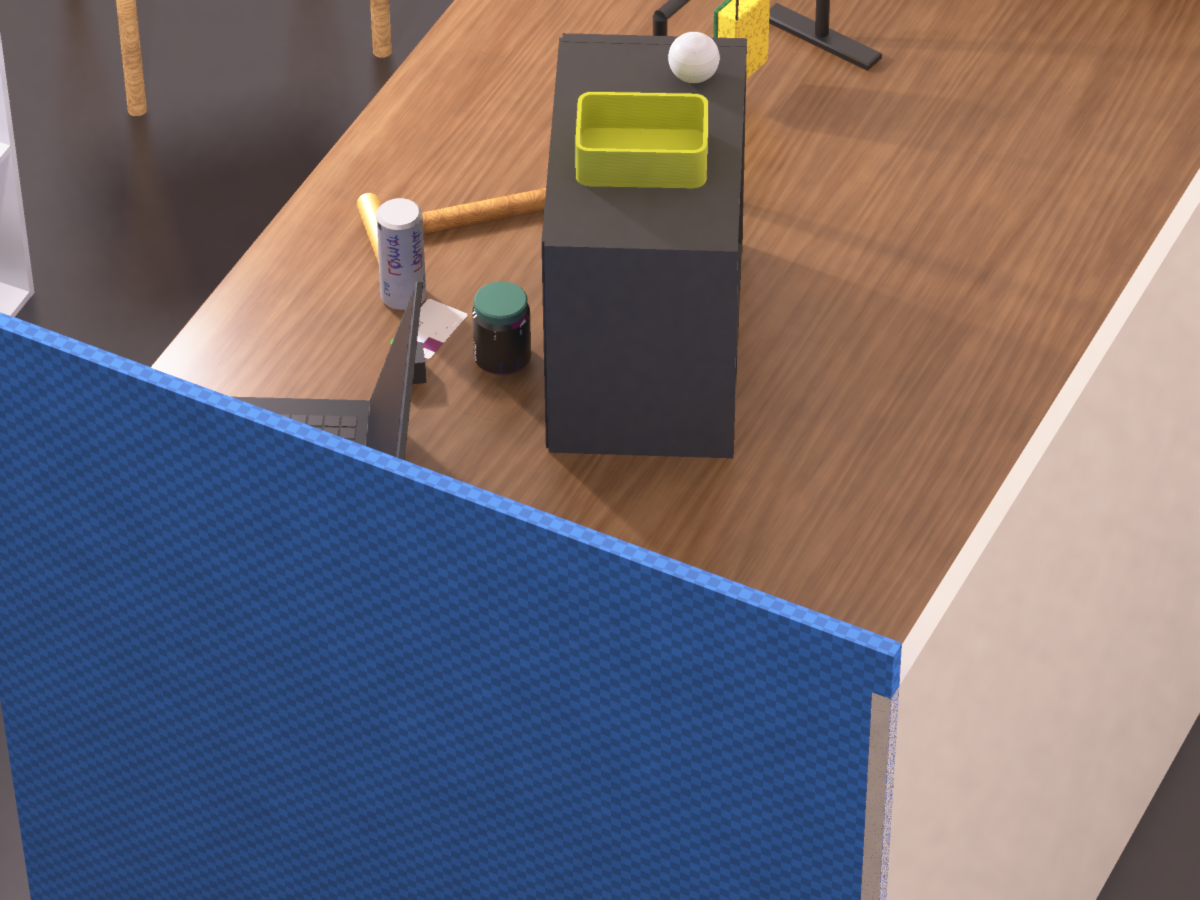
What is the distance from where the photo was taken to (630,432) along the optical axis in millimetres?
5065

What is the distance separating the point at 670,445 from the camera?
5.076 m

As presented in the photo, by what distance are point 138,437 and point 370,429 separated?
1.426ft

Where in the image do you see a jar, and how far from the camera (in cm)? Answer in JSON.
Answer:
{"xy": [501, 328], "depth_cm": 512.5}

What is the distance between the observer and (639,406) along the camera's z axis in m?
5.035

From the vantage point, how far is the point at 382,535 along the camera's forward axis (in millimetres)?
4610

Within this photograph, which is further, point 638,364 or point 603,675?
point 638,364

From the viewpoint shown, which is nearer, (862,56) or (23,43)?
(862,56)

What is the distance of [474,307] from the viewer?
5.138m

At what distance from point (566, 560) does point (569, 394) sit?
1.833 ft

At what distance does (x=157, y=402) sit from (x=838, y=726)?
78.0 centimetres

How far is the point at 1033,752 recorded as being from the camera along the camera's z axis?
16.543 feet

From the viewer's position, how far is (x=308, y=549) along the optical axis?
15.370ft

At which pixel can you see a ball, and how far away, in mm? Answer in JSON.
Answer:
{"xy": [693, 57], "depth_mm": 5014}

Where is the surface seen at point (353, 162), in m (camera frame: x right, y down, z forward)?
(-0.296, -0.345, 5.439)

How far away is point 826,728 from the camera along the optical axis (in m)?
4.476

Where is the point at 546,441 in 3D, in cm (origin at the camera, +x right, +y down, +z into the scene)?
(-6.0, -1.0, 509.2)

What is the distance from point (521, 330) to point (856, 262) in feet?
1.426

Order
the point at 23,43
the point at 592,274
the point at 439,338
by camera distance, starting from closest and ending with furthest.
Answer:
the point at 592,274 → the point at 439,338 → the point at 23,43
